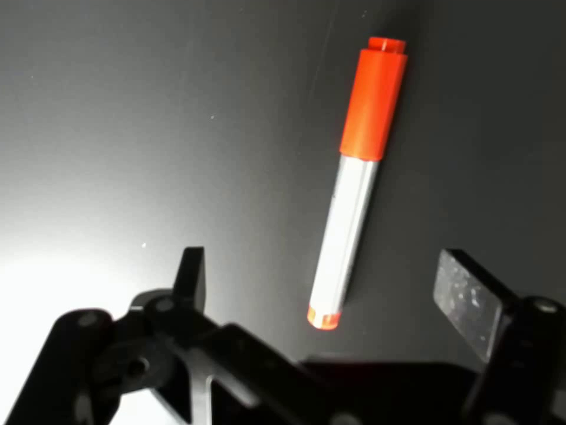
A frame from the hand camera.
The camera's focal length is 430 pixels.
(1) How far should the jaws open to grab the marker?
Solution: 17mm
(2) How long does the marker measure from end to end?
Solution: 139mm
